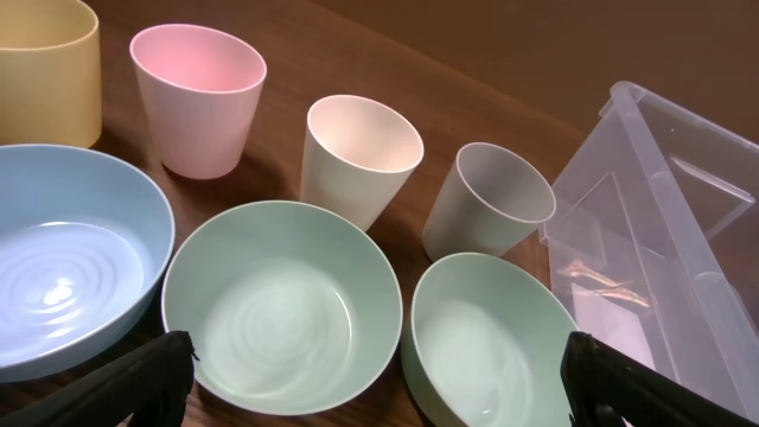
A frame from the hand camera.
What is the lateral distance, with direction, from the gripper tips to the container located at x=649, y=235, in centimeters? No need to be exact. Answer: Best guess: 17 centimeters right.
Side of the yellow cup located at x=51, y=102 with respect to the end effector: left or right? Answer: From what I can see, left.
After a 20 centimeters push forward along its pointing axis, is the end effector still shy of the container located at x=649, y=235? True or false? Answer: false
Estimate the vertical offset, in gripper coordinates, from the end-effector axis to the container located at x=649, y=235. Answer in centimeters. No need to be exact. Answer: Move 4 centimeters down.
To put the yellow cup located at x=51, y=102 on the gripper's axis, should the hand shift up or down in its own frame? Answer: The gripper should go up.
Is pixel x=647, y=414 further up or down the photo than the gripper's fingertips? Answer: Pixel x=647, y=414 is further down in the photo.
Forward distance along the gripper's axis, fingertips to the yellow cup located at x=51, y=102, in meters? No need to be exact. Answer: 0.15 meters.
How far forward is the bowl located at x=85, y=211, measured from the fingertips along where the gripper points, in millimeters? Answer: Still 129 millimeters.
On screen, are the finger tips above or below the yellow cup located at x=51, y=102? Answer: The finger tips appear below the yellow cup located at x=51, y=102 in the picture.
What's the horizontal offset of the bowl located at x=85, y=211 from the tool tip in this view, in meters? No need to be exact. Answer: Maybe 0.17 meters left.
